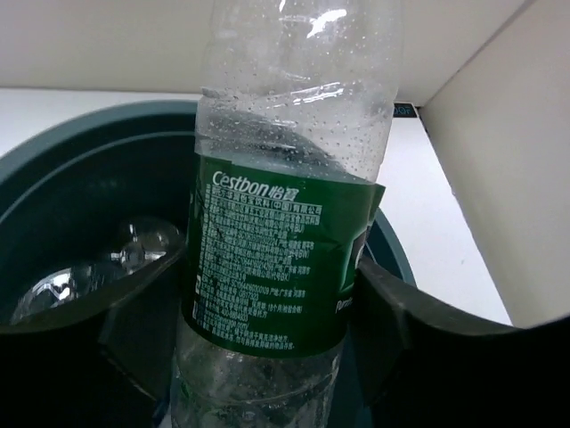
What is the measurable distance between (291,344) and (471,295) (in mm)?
529

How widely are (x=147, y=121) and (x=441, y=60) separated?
21.24 inches

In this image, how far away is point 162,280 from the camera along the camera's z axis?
0.112m

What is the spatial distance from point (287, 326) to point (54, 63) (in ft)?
1.448

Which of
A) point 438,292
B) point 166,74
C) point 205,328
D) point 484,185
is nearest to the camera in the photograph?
point 205,328

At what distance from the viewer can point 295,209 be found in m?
0.093

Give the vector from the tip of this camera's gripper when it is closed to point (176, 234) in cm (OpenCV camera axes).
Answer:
(-6.6, -0.4, 9.7)

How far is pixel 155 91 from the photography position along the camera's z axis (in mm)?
467

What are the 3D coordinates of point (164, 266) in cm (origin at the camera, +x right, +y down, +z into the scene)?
(-3.9, 1.7, 11.9)

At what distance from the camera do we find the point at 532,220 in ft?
1.708

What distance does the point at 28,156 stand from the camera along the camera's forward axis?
0.158 meters

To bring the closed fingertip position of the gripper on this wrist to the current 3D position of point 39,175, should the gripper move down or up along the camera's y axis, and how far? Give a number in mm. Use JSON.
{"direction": "up", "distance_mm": 37}

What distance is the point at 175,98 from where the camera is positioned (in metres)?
0.483

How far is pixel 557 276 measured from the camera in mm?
496

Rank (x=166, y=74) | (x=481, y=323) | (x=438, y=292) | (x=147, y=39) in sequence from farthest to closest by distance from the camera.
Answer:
(x=438, y=292) > (x=166, y=74) > (x=147, y=39) > (x=481, y=323)

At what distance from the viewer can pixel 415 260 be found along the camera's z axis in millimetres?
519

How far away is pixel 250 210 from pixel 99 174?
141 millimetres

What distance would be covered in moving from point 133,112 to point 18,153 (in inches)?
2.32

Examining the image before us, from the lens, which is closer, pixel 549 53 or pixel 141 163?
pixel 141 163

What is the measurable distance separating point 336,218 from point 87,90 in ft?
1.470

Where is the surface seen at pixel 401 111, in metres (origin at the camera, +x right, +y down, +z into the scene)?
(0.224, -0.192, 0.635)

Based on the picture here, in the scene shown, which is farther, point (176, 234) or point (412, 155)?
point (412, 155)

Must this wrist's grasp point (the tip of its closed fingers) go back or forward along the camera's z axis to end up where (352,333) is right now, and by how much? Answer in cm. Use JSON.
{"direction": "back", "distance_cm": 2.3}

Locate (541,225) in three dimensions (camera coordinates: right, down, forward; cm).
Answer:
(38.8, 1.1, 51.0)

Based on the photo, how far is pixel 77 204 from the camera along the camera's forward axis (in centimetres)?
19.7

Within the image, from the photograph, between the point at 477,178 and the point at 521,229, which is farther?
the point at 477,178

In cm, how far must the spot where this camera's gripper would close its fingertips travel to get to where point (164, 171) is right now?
11.3
